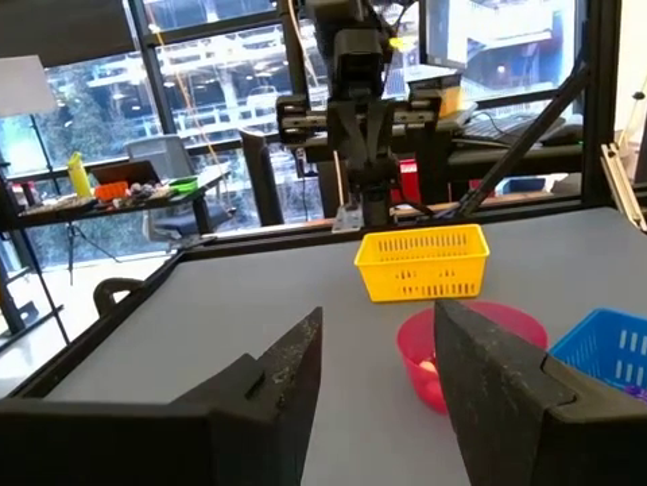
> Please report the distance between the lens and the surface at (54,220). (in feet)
7.1
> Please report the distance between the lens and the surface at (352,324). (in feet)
1.6
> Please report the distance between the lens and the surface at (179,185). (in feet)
8.0
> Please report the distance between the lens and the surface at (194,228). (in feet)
10.1
